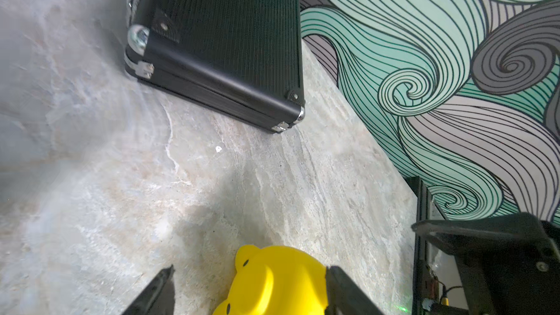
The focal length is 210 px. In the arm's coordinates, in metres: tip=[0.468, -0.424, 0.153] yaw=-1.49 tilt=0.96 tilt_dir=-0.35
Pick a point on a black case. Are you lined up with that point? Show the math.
Black case: pixel (214, 10)
Going straight down, the gripper lands at: (175, 257)
Error right in the picture ~ -0.002 m
Error up in the picture ~ 0.239 m
Picture right, in the arm's axes = (cos(yaw), sin(yaw)) = (cos(-1.49), sin(-1.49)) = (0.081, -0.997)
Picture up, in the arm's axes = (-sin(yaw), cos(yaw)) = (0.997, 0.081)
Move = error right * picture right + error up * picture up = -0.002 * (0.081, -0.997) + 0.239 * (0.997, 0.081) = (0.238, 0.021) m
Target = tip + move = (0.468, -0.424) + (0.238, 0.021) = (0.706, -0.403) m
Distance to move = sqrt(0.238**2 + 0.021**2) = 0.239 m
Lined up (within 0.02 m)? 0.239 >= 0.02, so no
